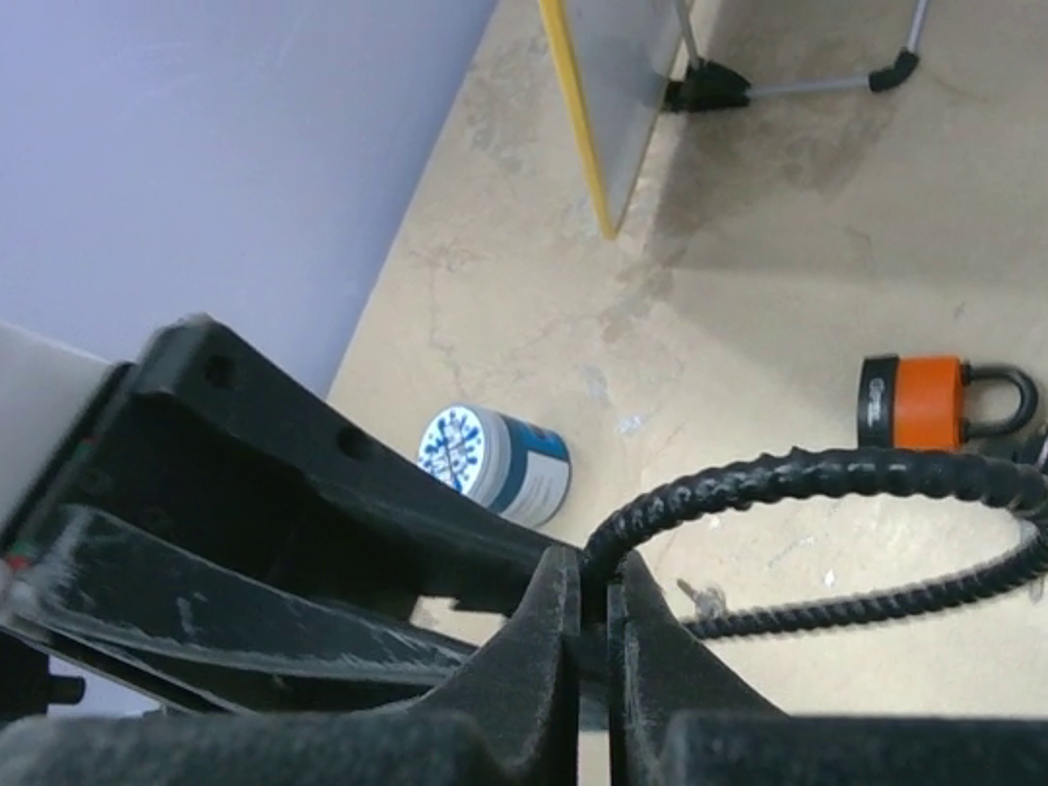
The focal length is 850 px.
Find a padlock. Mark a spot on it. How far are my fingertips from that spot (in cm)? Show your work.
Where the fingertips would meet: at (596, 565), depth ≈ 15.0 cm
Padlock: at (913, 389), depth ≈ 36.6 cm
Ahead = object depth - fingertip depth = 36.6 - 15.0 = 21.6 cm
Right of the fingertips ≈ 13.5 cm
Down from the fingertips ≈ -5.5 cm
Distance = √(ahead² + right² + down²) = √(21.6² + 13.5² + (-5.5)²) = 26.1 cm
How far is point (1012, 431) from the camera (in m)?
0.351
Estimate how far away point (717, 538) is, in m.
0.443
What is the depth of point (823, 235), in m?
0.435
